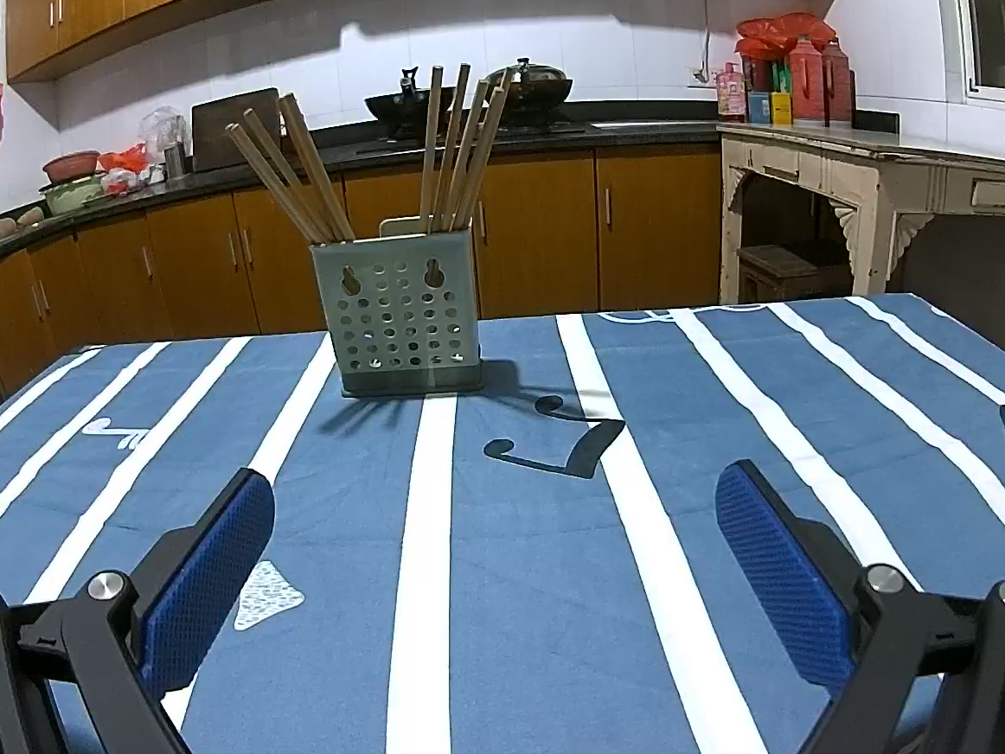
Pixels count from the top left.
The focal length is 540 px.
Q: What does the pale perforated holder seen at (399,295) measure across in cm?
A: Just about 12.7 cm.
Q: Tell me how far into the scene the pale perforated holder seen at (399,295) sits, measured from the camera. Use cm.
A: It's roughly 42.8 cm from the lens.
